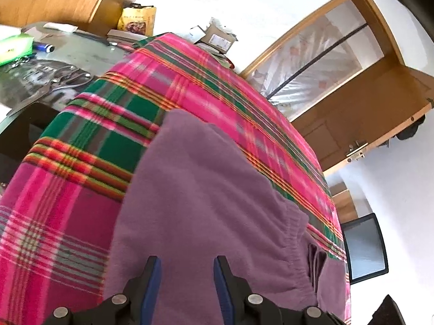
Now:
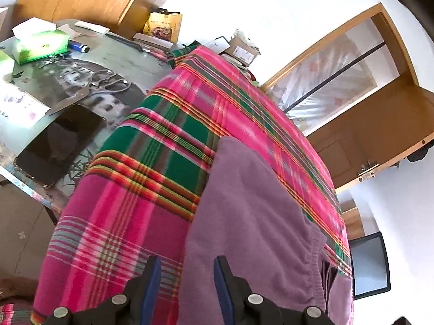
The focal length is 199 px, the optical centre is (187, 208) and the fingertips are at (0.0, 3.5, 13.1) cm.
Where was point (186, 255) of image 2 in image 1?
[114, 240]
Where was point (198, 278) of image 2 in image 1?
[124, 265]
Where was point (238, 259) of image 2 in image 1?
[179, 243]
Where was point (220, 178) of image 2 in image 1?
[157, 151]
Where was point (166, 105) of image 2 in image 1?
[110, 87]
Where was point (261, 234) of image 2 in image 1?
[215, 213]
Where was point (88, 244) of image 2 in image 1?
[11, 232]
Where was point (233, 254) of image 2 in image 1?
[172, 237]
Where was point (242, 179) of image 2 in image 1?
[187, 151]
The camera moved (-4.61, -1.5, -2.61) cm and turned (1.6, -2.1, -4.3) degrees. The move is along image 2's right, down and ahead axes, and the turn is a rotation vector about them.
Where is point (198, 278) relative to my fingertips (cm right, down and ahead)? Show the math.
Match in image 1: (124, 265)
Lens distortion: small
Without the rotation = (124, 265) rotated by (-1.6, 2.1, 4.3) degrees = (127, 266)
Disparity in x = 127 - 198 = -71 px
Pixels from centre = 127 - 187 = -60 px
Depth = (focal length * move right - pixels from centre * move ahead) / disparity = (199 * (-4.61) - (-60) * (-2.61)) / (-71) = (-917.39 - 156.6) / (-71) = -1073.99 / (-71) = 15.1 cm
Right of the camera ~ 0.8 cm
Down from the camera ~ 5.5 cm
From the fingertips = (right, down, depth) - fingertips = (0.8, 5.5, 15.1) - (0.0, 3.5, 13.1) = (0.8, 2.0, 2.0) cm
Between the fingers? no
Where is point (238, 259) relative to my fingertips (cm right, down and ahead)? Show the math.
Match in image 1: (179, 243)
Lens distortion: small
Without the rotation = (179, 243) rotated by (-1.6, 2.1, 4.3) degrees = (183, 248)
Disparity in x = 183 - 238 = -55 px
Pixels from centre = 183 - 187 = -4 px
Depth = (focal length * move right - pixels from centre * move ahead) / disparity = (199 * (-4.61) - (-4) * (-2.61)) / (-55) = (-917.39 - 10.44) / (-55) = -927.83 / (-55) = 16.9 cm
Right of the camera ~ 4.5 cm
Down from the camera ~ 4.5 cm
From the fingertips = (right, down, depth) - fingertips = (4.5, 4.5, 16.9) - (0.0, 3.5, 13.1) = (4.5, 1.0, 3.8) cm
Between the fingers? no
